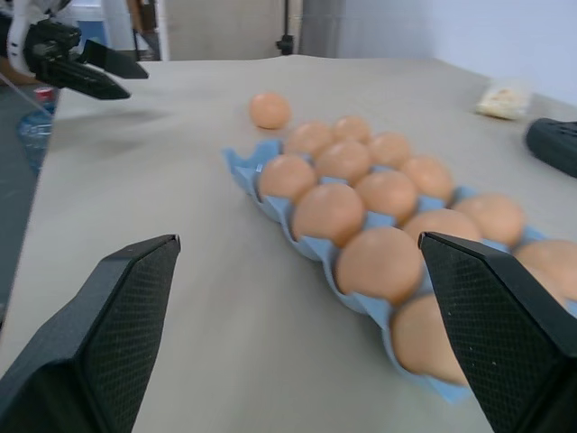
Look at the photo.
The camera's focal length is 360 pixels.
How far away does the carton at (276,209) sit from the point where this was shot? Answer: 0.230 m
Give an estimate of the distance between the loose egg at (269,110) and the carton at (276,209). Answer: 0.204 m
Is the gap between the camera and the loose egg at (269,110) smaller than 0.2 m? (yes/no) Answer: no
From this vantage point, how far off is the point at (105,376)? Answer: 0.060 m
